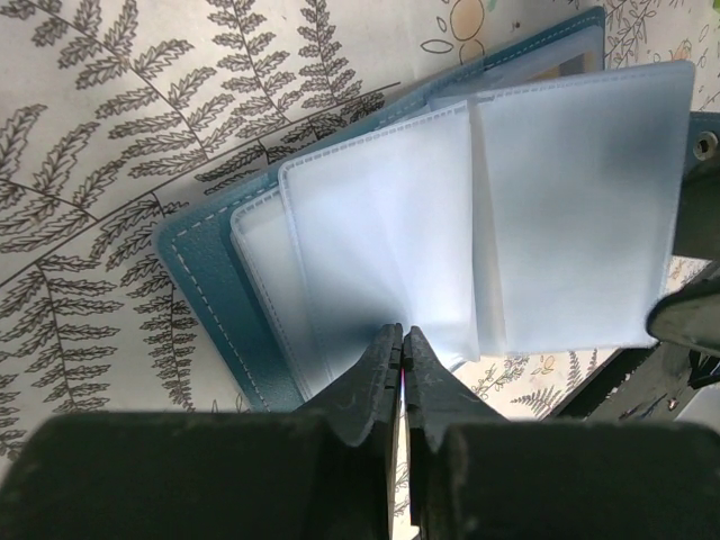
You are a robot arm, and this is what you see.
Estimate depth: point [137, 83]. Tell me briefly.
Looks like 9.5 cm.
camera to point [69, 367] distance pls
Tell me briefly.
About 10.6 cm.
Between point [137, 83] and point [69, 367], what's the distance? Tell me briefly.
Around 5.9 cm, point to point.
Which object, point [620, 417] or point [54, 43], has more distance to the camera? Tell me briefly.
I'd go with point [620, 417].
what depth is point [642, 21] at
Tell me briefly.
About 17.4 cm from the camera.
